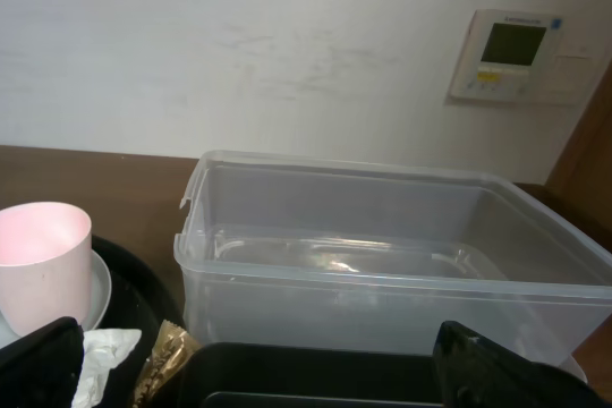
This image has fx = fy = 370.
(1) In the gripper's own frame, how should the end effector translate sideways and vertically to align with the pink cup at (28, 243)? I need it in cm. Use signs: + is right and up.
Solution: -18.6, -8.1
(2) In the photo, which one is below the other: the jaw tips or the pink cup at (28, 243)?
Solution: the jaw tips
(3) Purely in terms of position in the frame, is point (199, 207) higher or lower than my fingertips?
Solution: higher
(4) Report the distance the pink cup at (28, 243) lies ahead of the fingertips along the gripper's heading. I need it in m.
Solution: 0.183
